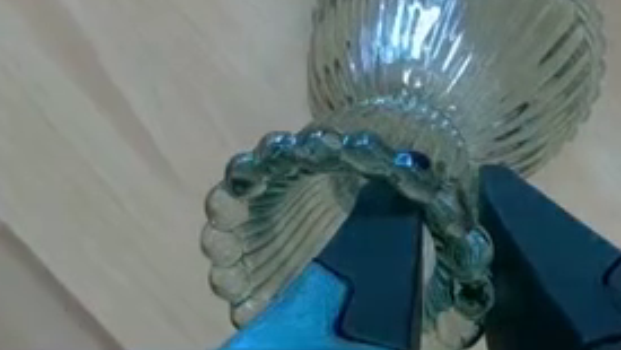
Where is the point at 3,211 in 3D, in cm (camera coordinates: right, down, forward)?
(-15.3, 1.7, 38.9)

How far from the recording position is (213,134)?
345mm

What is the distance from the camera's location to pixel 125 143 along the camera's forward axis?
1.177 feet

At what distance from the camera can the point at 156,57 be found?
342mm

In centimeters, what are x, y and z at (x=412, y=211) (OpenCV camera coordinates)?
(1.3, 0.4, 9.0)

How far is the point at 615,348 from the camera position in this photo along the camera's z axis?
0.06 m

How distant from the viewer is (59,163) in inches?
14.64

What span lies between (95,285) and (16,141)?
81 millimetres

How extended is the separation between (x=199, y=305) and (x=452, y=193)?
28.8cm

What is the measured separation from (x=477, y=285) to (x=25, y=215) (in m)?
0.34

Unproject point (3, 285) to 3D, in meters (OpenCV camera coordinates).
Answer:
(-0.156, 0.055, 0.401)

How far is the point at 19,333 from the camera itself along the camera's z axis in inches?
15.96

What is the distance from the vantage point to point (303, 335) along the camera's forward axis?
0.06m

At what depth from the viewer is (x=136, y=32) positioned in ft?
1.12

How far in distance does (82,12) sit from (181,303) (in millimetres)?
147

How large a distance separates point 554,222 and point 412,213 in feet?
0.06

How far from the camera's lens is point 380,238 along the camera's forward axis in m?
0.08
